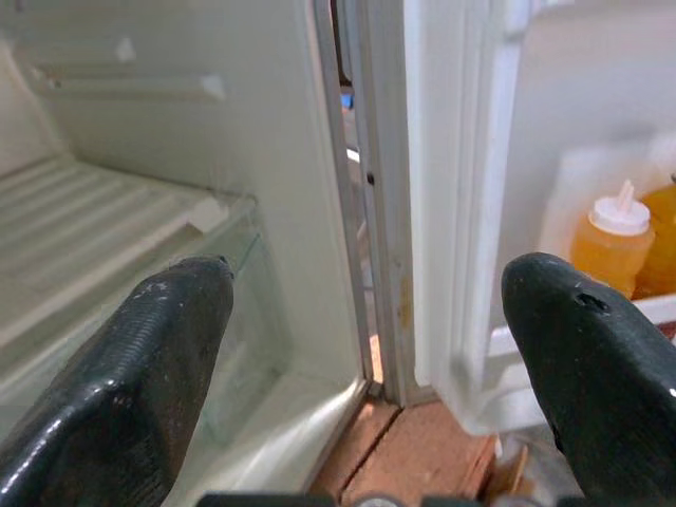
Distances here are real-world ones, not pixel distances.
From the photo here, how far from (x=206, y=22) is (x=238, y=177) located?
11.9 centimetres

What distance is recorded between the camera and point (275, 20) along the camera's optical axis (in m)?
0.270

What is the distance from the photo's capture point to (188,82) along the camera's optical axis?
0.329 meters

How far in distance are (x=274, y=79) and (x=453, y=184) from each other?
143 mm

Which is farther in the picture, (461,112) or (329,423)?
(329,423)

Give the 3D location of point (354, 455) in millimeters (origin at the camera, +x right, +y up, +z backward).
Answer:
(14, -214, -460)

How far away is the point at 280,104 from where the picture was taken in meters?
0.306

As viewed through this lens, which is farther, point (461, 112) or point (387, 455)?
point (387, 455)

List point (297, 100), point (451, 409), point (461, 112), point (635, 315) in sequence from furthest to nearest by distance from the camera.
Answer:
point (451, 409) > point (297, 100) > point (461, 112) > point (635, 315)

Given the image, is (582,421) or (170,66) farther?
(170,66)

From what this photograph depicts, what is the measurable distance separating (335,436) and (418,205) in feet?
0.872

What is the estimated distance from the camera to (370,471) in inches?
17.65

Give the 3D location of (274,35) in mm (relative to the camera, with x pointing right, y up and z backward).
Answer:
(-43, 141, -276)

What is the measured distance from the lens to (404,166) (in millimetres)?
295

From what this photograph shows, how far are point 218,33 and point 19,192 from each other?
9.49 inches

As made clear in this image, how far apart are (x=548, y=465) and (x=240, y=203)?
0.582 m

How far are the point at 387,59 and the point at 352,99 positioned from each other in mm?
37

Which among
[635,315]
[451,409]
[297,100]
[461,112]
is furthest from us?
[451,409]

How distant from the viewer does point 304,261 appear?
397 millimetres

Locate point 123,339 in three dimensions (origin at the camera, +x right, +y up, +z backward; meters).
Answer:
(-0.032, -0.012, -0.062)

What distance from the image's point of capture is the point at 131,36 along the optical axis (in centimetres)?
32.7

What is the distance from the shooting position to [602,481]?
70mm

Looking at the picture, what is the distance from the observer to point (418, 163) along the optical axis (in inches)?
11.22
